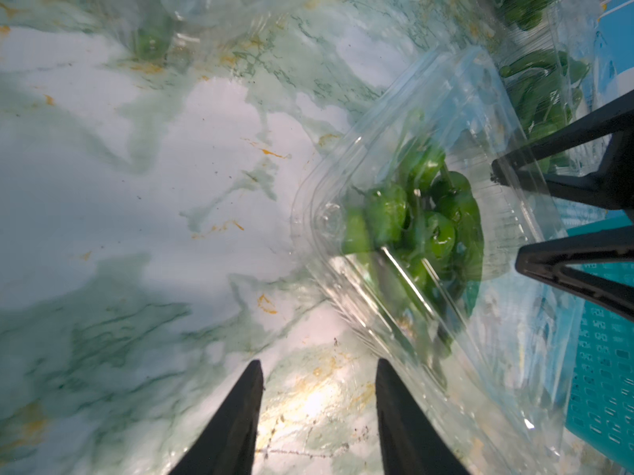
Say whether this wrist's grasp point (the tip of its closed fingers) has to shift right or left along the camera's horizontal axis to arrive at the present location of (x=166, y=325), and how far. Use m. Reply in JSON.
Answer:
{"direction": "left", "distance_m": 0.062}

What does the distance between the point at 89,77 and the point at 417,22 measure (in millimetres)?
243

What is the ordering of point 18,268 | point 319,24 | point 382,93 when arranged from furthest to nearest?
1. point 382,93
2. point 319,24
3. point 18,268

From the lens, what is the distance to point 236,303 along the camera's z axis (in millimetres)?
127

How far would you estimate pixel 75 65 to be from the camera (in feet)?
0.324

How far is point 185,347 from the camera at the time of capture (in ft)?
0.377

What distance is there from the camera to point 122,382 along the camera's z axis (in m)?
0.103

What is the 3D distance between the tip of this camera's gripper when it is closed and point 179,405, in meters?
0.061

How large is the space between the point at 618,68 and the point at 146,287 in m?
0.847

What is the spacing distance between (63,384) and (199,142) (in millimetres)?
100

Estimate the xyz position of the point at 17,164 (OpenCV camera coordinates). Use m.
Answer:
(-0.103, -0.024, 0.089)

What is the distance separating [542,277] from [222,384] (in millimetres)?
159

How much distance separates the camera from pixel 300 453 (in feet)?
0.462

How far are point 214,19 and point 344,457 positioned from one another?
229mm

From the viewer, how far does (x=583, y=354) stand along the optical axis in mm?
279

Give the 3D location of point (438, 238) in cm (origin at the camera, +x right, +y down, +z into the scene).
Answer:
(6.7, 0.0, 14.7)

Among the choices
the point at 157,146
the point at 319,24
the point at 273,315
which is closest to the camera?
the point at 157,146

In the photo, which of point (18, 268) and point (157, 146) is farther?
point (157, 146)

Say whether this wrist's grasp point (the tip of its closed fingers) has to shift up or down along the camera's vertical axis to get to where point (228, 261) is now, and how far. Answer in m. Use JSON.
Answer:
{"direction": "up", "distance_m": 0.035}

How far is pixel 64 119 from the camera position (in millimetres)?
97

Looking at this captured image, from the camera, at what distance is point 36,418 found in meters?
0.090

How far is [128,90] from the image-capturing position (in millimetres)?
108

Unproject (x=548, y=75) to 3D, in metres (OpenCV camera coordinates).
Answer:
(0.236, -0.155, 0.265)

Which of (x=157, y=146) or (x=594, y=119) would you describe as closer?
(x=157, y=146)

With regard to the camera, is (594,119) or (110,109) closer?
(110,109)

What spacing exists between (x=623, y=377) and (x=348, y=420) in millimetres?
278

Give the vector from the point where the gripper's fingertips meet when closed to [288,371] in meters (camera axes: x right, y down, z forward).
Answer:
(-0.014, 0.019, 0.042)
